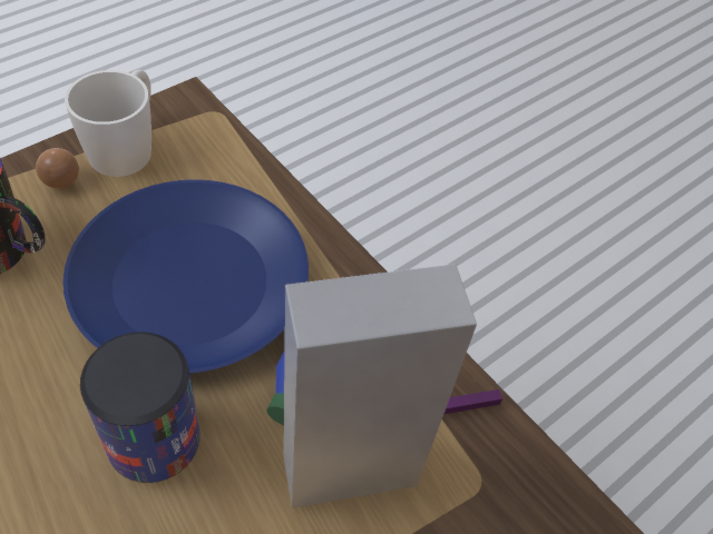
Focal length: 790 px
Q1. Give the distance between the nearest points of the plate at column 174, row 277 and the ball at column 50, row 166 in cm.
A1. Around 5.7 centimetres

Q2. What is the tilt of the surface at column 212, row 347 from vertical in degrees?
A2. Around 64°

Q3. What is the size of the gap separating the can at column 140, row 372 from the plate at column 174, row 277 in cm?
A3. Around 1.2 centimetres

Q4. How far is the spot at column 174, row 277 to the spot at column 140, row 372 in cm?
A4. Around 18.9 centimetres

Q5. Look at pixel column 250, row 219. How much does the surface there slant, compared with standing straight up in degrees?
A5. Around 62°

